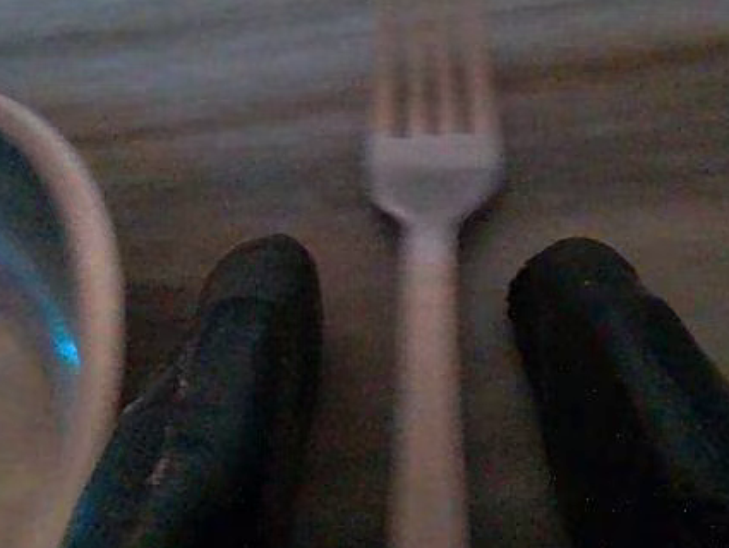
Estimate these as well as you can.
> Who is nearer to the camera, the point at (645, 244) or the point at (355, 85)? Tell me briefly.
The point at (645, 244), I think.
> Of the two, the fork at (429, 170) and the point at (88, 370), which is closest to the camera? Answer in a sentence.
The point at (88, 370) is closest.
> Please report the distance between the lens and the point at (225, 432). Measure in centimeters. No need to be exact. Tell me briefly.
Close to 6 centimeters.
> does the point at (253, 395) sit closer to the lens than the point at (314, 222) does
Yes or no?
Yes.
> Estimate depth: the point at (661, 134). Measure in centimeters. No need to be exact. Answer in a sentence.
The camera is 11 centimeters from the point at (661, 134).
